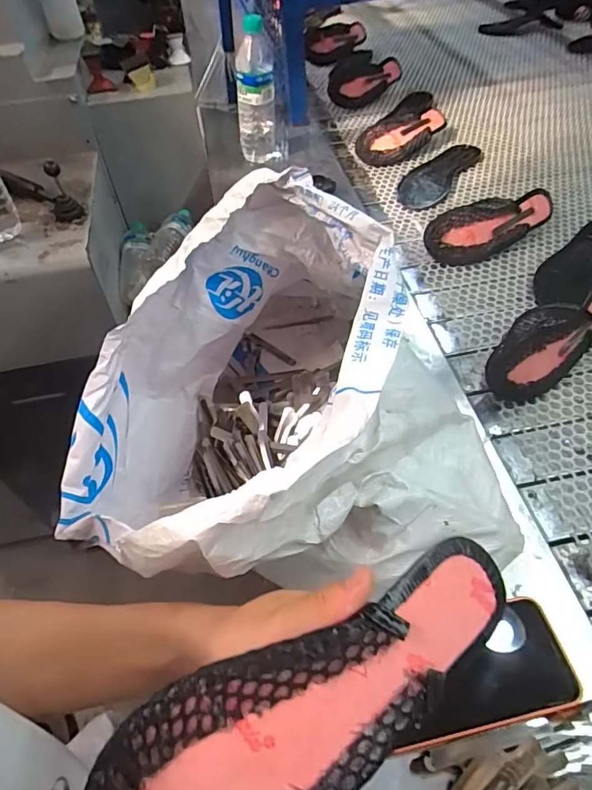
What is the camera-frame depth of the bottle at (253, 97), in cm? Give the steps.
Edge pixels: (251, 13), (257, 164)
Physical span parallel to the image plane ≈ 27.4 cm
Span in pixels = sqrt((257 - 251)^2 + (164 - 13)^2) = 151 px
Focal length ≈ 490 px
Distance = focal length * physical span / span in pixels = 490 * 27.4 / 151 = 88.9 cm
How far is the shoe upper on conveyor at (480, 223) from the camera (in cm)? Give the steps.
Edge pixels: (424, 247), (553, 209)
Physical span parallel to the image plane ≈ 20.4 cm
Span in pixels = sqrt((553 - 424)^2 + (247 - 209)^2) = 134 px
Distance = focal length * physical span / span in pixels = 490 * 20.4 / 134 = 74.6 cm
